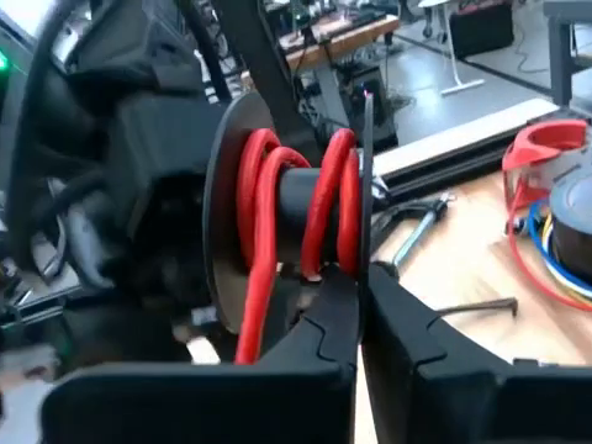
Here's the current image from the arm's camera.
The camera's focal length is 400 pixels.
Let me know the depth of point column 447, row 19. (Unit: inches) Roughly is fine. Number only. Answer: 128
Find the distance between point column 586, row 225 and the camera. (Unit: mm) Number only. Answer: 310
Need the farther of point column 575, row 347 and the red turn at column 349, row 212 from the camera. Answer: point column 575, row 347
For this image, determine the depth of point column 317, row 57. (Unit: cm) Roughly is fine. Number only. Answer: 188
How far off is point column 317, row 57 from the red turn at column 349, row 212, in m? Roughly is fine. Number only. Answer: 1.94
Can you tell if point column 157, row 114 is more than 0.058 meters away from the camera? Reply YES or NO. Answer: YES
